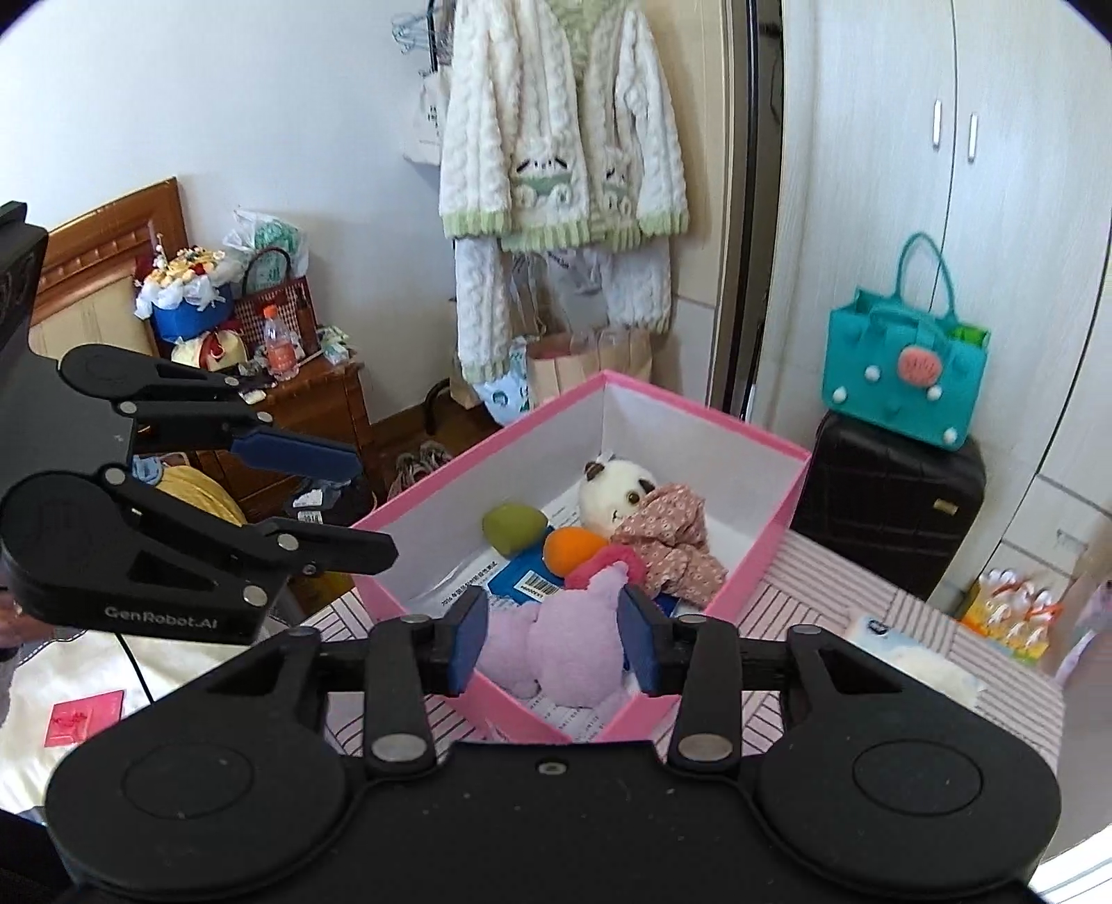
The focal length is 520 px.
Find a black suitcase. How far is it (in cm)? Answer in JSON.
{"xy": [894, 503], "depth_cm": 78.7}
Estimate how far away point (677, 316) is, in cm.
130.4
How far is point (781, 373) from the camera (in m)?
1.065
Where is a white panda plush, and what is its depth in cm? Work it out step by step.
Location: (611, 487)
Edges: (580, 519), (633, 462)
Apparent size = √((633 − 580)² + (519 − 462)²) = 78 px
Actual size ≈ 6.1 cm
Distance from the camera = focal length × actual size / apparent size = 520 × 6.1 / 78 = 40.7 cm
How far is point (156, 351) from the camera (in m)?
0.935
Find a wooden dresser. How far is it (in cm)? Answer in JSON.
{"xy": [322, 400], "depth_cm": 109.5}
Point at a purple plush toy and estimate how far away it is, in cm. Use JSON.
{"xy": [561, 644], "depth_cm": 30.9}
